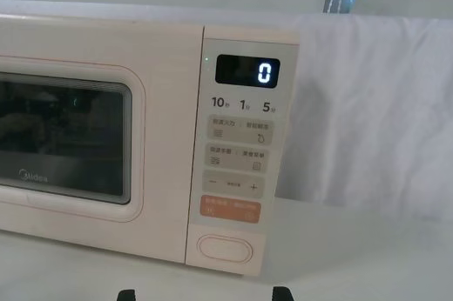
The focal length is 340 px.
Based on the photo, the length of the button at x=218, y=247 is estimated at 5.8 cm.
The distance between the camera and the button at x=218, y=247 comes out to 35.9 cm.
